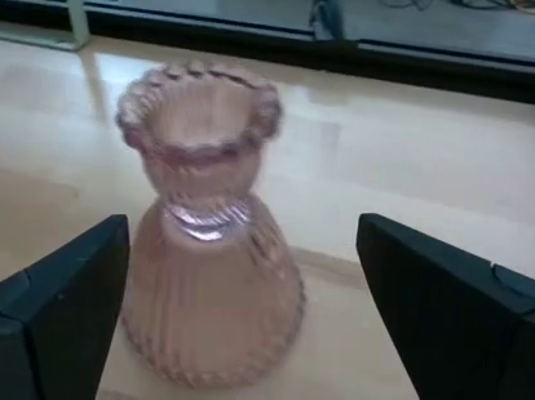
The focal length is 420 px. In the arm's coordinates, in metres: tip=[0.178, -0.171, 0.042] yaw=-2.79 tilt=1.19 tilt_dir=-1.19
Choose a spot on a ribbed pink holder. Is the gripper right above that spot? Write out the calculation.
Ribbed pink holder: pixel (213, 298)
Spot straight below the gripper: (254, 306)
Gap right in the image: about -0.012 m
Gap up in the image: about 0.001 m
Image right, in the arm's axes = (cos(yaw), sin(yaw)) = (cos(-2.79), sin(-2.79)) = (-0.939, -0.344)
Image up, in the arm's axes = (-sin(yaw), cos(yaw)) = (0.344, -0.939)
Move = gap right * image right + gap up * image up = -0.012 * (-0.939, -0.344) + 0.001 * (0.344, -0.939) = (0.012, 0.003) m
Goal = tip + move = (0.178, -0.171) + (0.012, 0.003) = (0.190, -0.168) m
Length of the move = sqrt(0.012^2 + 0.003^2) = 0.012 m
Lined up (within 0.02 m)? 0.012 < 0.02, so yes
